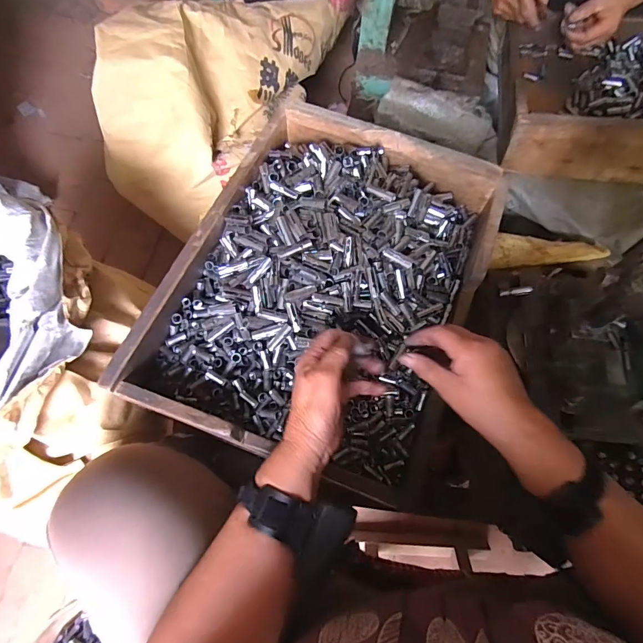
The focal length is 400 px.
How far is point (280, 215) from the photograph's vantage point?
493 mm

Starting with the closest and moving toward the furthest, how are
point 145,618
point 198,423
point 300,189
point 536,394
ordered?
1. point 145,618
2. point 198,423
3. point 536,394
4. point 300,189

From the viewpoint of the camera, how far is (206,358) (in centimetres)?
47.6

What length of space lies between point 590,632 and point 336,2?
2.842 ft

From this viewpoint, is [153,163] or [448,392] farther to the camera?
[153,163]

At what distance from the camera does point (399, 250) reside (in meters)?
0.50

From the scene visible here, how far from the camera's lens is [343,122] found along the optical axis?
1.767 ft

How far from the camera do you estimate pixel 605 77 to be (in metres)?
0.67

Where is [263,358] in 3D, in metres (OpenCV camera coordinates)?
(-0.070, 0.045, 0.480)

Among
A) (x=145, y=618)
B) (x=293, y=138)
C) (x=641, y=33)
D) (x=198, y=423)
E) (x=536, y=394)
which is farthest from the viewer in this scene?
(x=641, y=33)

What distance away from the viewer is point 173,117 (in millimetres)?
691

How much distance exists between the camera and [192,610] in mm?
310

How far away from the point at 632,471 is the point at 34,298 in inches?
28.10

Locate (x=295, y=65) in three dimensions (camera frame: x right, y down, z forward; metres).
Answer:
(-0.052, -0.512, 0.804)

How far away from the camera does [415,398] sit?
1.572 ft

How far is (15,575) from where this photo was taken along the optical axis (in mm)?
725

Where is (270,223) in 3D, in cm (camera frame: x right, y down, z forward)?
(-6.3, -12.2, 49.9)

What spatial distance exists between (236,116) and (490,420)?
2.281 ft

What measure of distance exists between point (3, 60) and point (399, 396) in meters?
1.48

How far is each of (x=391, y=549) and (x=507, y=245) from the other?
1.966 feet

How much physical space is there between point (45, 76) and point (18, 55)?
9.4cm

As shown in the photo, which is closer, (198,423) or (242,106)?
(198,423)

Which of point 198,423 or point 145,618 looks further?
point 198,423
